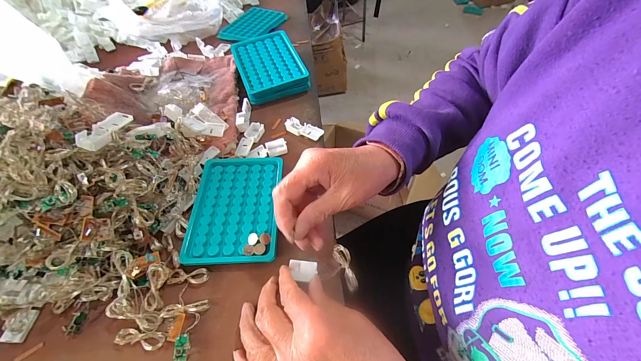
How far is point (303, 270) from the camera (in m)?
0.258
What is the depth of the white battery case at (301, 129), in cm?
38.3
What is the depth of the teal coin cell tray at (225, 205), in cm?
31.1
